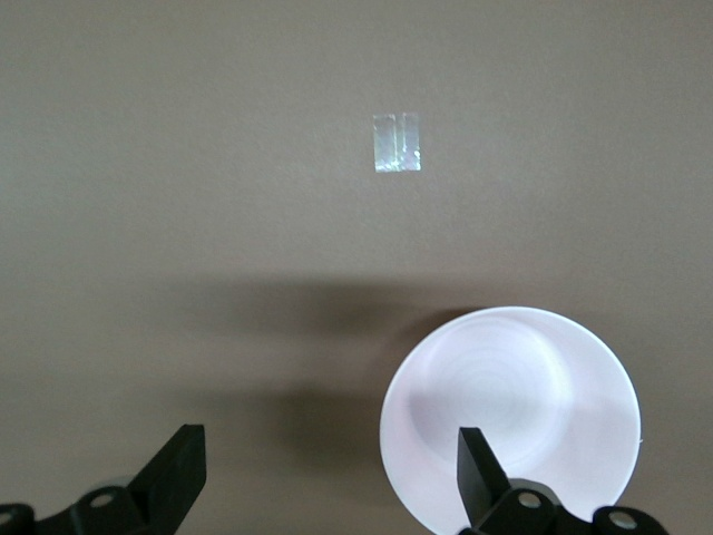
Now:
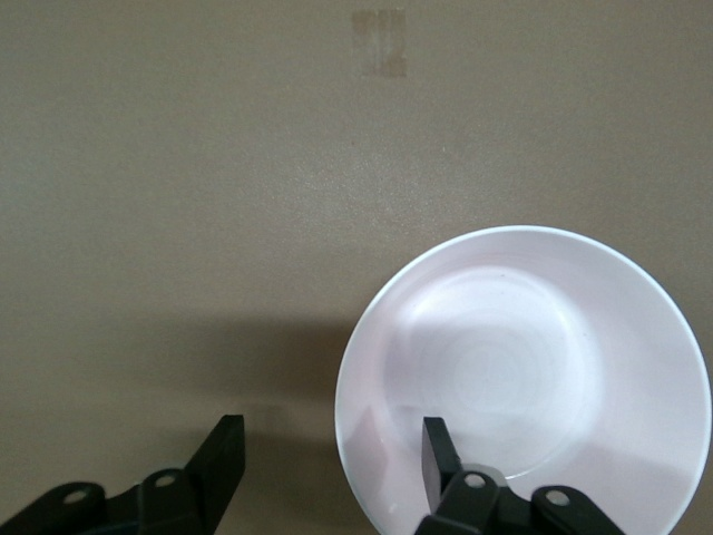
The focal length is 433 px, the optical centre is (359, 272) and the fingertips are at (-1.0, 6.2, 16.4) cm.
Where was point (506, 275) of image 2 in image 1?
[500, 322]
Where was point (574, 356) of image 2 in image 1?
[552, 378]
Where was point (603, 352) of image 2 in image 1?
[572, 376]
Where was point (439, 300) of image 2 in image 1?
[449, 341]
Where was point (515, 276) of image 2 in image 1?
[506, 324]
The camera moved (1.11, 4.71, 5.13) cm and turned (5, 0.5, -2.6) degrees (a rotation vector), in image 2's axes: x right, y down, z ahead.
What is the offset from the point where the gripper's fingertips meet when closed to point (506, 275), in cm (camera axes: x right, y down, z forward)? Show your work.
Match in image 1: (500, 322)
Lens distortion: small
Without the rotation = (500, 322) rotated by (-5, -0.5, 2.6) degrees = (495, 367)
Shift in y = 367 - 275 = 92 px
Pixels from centre = 367 - 272 = 95 px
Depth = (focal length · move down - pixels from centre · move ahead) / shift = (433 · 4.71 - 95 · 5.13) / 92 = (2039.43 - 487.35) / 92 = 1552.08 / 92 = 16.9 cm
Right of the camera = (x - centre x) · depth / focal length = (506 - 359) · 16.9 / 433 = 5.7 cm
Down from the camera = (y - centre y) · depth / focal length = (275 - 272) · 16.9 / 433 = 0.1 cm
Offset = (right, down, depth) - fingertips = (5.7, 0.1, 16.9) - (-1.0, 6.2, 16.4) = (6.7, -6.1, 0.5) cm
Would the fingertips close on that exact spot? no
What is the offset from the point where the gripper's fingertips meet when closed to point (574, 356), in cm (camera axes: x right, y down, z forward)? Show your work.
Match in image 1: (552, 378)
Lens distortion: small
Without the rotation = (552, 378) rotated by (-5, -0.5, 2.6) degrees = (547, 427)
Shift in y = 427 - 356 = 71 px
Pixels from centre = 427 - 272 = 155 px
Depth = (focal length · move down - pixels from centre · move ahead) / shift = (433 · 4.71 - 155 · 5.13) / 71 = (2039.43 - 795.15) / 71 = 1244.28 / 71 = 17.5 cm
Right of the camera = (x - centre x) · depth / focal length = (574 - 359) · 17.5 / 433 = 8.7 cm
Down from the camera = (y - centre y) · depth / focal length = (356 - 272) · 17.5 / 433 = 3.4 cm
Offset = (right, down, depth) - fingertips = (8.7, 3.4, 17.5) - (-1.0, 6.2, 16.4) = (9.7, -2.8, 1.1) cm
Would the fingertips close on that exact spot? no
